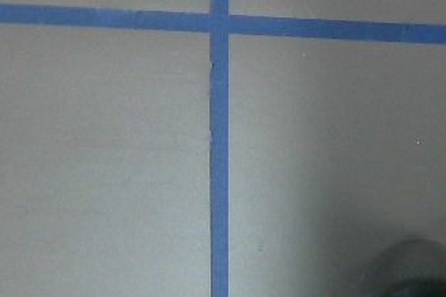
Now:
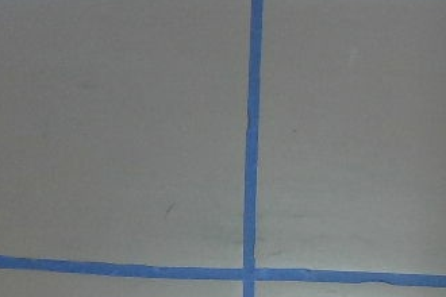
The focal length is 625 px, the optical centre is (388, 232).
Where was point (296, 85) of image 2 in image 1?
out of view
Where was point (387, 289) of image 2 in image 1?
out of view
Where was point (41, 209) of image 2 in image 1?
out of view
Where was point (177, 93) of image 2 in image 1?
out of view
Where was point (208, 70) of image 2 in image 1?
out of view
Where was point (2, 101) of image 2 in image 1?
out of view
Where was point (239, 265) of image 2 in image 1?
out of view
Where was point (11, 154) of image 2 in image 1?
out of view
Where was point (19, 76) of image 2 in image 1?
out of view
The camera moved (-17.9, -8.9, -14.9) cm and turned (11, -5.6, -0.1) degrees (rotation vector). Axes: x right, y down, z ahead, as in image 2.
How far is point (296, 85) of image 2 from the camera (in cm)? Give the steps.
Same point in image 1: out of view, so can't triangulate
Depth ≈ 51.7 cm
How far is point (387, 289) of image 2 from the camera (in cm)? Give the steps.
Same point in image 1: out of view, so can't triangulate
Depth ≈ 51.4 cm
